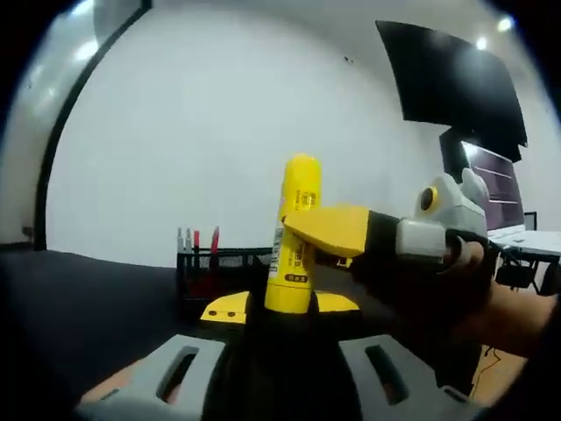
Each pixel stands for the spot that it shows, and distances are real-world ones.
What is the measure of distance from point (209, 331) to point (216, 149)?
0.665 metres

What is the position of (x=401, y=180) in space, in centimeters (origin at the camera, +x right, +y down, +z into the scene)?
(90.1, -23.3, 122.2)

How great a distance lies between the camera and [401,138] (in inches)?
50.68

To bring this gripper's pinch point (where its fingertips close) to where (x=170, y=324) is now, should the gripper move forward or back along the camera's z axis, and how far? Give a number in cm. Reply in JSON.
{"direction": "forward", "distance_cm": 6.8}

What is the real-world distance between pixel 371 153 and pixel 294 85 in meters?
0.624

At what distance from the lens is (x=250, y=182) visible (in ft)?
2.255

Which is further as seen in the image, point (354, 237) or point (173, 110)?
point (173, 110)

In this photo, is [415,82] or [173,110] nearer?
[415,82]

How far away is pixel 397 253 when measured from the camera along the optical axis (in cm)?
8.2

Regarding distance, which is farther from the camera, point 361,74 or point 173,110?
point 361,74

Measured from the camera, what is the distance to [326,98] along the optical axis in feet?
2.998

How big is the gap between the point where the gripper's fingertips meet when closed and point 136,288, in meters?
0.379

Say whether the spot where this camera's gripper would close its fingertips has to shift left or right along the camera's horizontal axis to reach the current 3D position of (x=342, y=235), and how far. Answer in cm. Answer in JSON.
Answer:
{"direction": "right", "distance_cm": 3.2}

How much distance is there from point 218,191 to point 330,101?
816 mm

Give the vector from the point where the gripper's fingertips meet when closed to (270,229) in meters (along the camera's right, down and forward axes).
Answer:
(-0.052, 0.023, 0.592)

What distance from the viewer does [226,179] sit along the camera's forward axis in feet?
2.115

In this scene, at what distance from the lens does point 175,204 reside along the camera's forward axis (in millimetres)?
551

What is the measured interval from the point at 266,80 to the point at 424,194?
0.892m

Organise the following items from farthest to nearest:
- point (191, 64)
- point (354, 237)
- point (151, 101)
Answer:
point (191, 64)
point (151, 101)
point (354, 237)

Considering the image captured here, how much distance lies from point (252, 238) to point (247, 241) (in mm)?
21

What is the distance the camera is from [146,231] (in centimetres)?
49.3

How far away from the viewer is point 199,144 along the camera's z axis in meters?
0.598

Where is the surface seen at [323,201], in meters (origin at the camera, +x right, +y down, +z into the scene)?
(0.178, -0.042, 0.848)

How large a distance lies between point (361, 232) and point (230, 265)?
0.279 metres

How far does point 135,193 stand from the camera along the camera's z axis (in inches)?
18.78

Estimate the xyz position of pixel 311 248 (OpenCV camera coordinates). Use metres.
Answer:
(0.016, 0.023, 0.108)

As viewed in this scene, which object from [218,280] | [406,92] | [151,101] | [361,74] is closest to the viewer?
[218,280]
